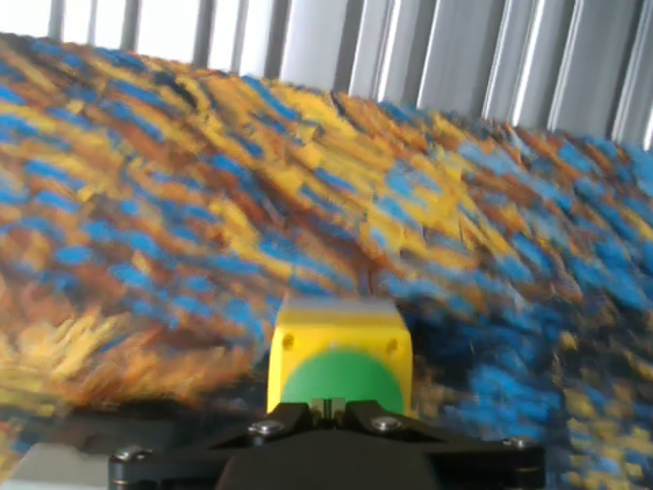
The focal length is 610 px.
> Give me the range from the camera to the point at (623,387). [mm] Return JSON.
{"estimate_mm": 386}
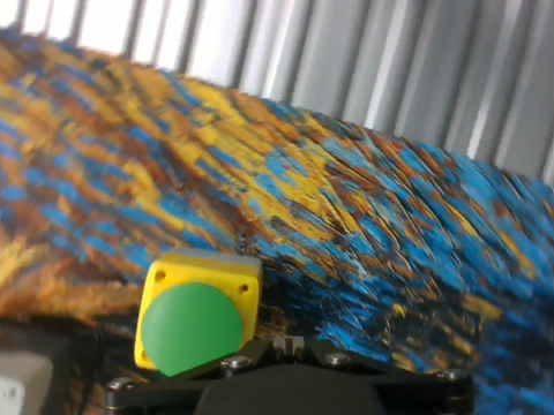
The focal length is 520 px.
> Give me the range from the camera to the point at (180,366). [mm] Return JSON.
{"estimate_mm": 322}
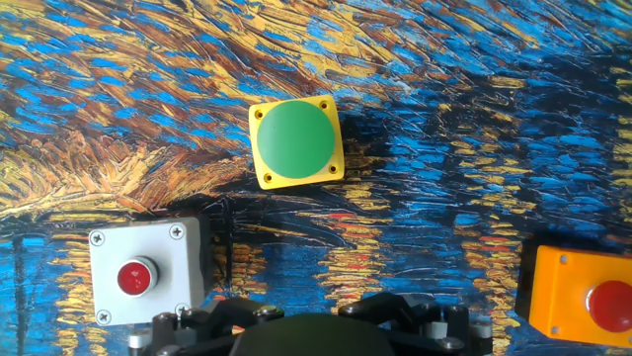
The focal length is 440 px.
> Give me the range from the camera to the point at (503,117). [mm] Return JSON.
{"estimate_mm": 427}
